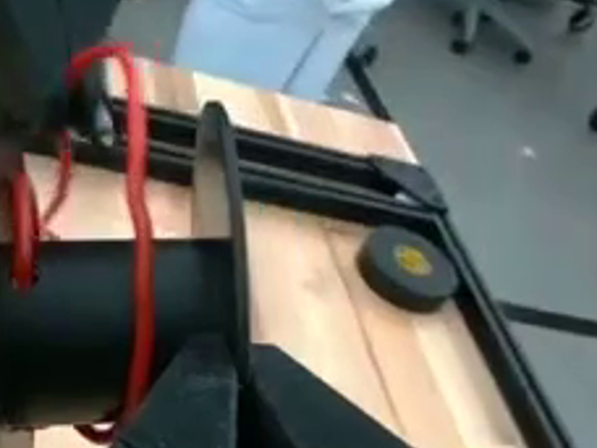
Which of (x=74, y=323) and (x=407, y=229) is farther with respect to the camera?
(x=407, y=229)

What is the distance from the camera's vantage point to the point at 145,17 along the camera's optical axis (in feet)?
8.403

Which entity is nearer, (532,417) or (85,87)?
(85,87)

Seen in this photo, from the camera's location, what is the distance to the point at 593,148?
3358 millimetres

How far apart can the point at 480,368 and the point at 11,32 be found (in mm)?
536

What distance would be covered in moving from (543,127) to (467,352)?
283.3 cm

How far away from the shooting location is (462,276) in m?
0.688

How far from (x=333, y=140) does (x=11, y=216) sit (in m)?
0.684

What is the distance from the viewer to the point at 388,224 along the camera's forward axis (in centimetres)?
71.8

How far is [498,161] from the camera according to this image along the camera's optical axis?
9.593 feet

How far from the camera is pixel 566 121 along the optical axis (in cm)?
346.5

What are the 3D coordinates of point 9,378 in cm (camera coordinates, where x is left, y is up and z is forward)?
(4.0, -2.1, 11.2)

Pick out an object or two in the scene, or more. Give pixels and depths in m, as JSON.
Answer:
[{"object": "reel", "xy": [77, 315], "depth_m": 0.113}]

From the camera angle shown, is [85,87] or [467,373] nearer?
[85,87]

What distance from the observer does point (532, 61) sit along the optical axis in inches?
151.83

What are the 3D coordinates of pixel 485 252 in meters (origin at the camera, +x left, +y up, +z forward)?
(-0.495, -0.080, 2.423)

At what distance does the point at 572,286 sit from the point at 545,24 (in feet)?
7.183

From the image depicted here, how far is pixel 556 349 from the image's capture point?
7.233 ft
